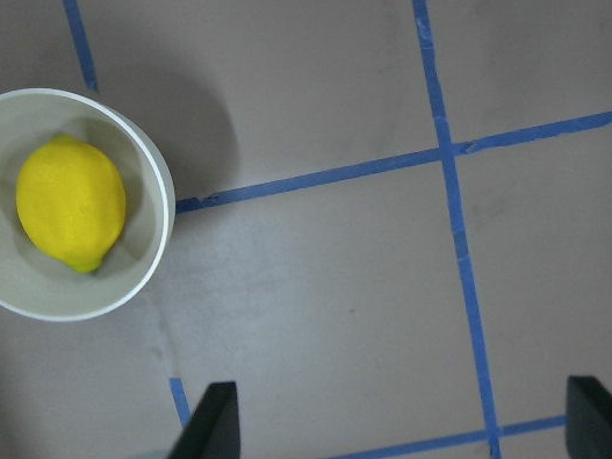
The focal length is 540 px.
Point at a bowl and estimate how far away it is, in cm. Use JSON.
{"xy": [27, 282], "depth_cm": 37.3}
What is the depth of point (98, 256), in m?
0.38
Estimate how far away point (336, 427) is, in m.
0.45
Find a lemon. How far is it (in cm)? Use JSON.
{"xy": [71, 201], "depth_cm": 35.1}
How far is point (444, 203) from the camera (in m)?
0.41
